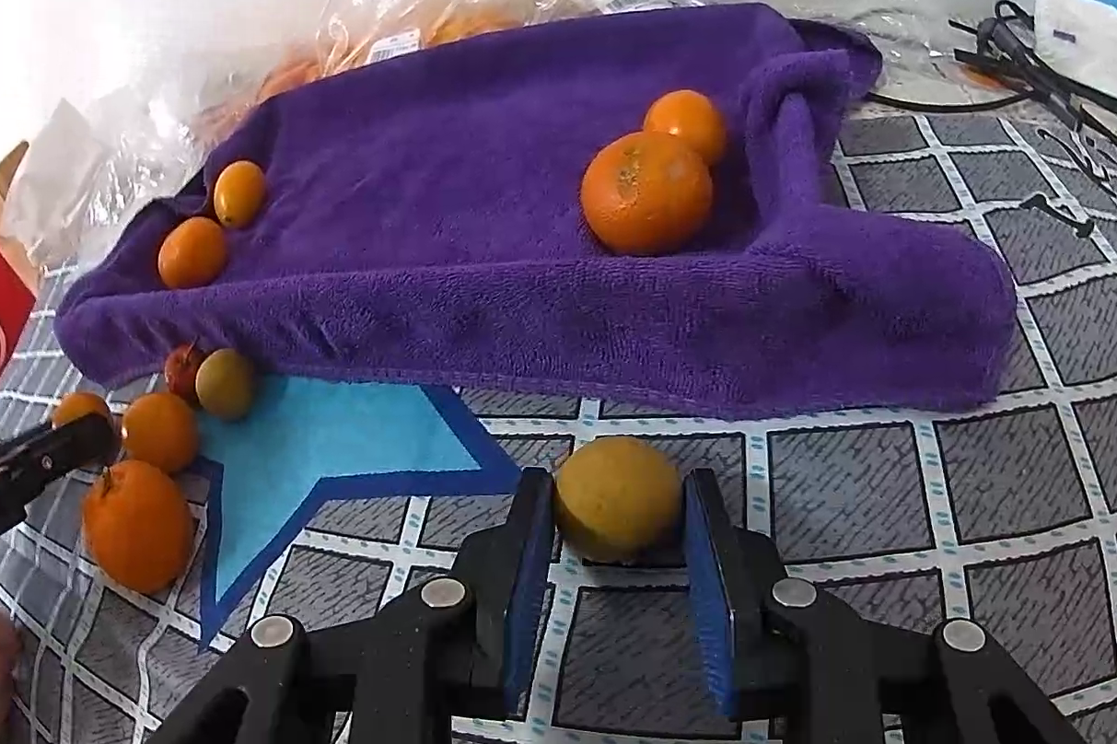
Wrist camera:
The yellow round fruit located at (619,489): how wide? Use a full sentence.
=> The span of the yellow round fruit located at (619,489) from edge to edge is 2.5 cm.
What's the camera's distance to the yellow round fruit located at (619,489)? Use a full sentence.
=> The yellow round fruit located at (619,489) is at a depth of 10.7 cm.
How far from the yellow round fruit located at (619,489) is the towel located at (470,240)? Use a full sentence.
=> Measured in 3D, the distance from the towel located at (470,240) to the yellow round fruit located at (619,489) is 12.7 cm.
